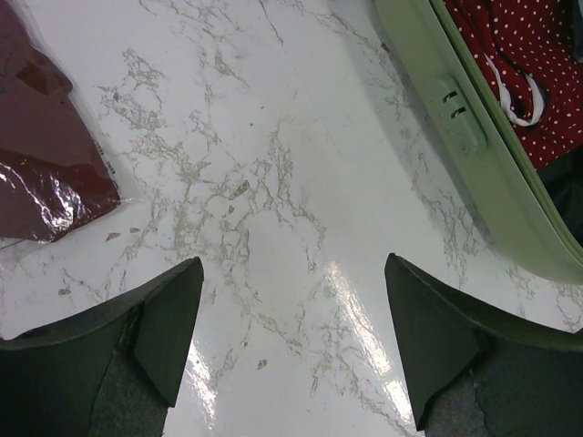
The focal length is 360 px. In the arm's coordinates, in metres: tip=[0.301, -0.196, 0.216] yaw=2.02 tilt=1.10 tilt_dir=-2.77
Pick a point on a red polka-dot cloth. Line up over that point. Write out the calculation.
Red polka-dot cloth: pixel (523, 35)
Where the gripper would land: (264, 283)
Gap right in the image ≈ 0.230 m
Gap up in the image ≈ 0.223 m
Image right, in the arm's axes = (cos(yaw), sin(yaw)) = (cos(2.02), sin(2.02)) = (-0.434, 0.901)
Image up, in the arm's axes = (-sin(yaw), cos(yaw)) = (-0.901, -0.434)
Move = gap right * image right + gap up * image up = 0.230 * (-0.434, 0.901) + 0.223 * (-0.901, -0.434) = (-0.301, 0.110) m
Goal = tip + move = (0.301, -0.196) + (-0.301, 0.110) = (0.000, -0.086) m
Distance to move = sqrt((-0.301)^2 + 0.110^2) = 0.320 m
Lined up before moving (within 0.02 m)? 0.320 >= 0.02, so no
